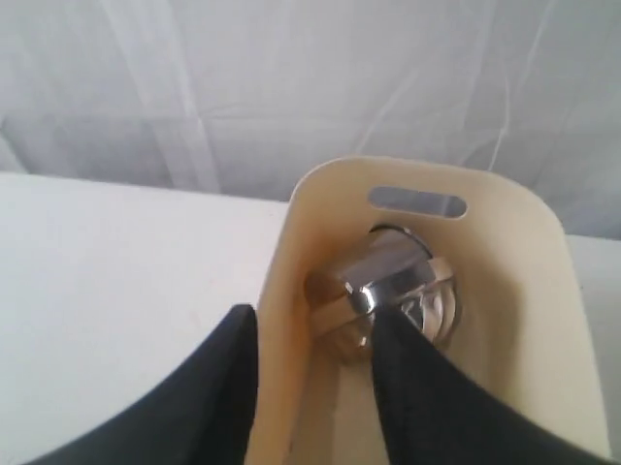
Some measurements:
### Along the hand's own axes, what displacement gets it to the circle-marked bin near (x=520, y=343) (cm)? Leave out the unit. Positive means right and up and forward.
14.7, -13.4, 18.4

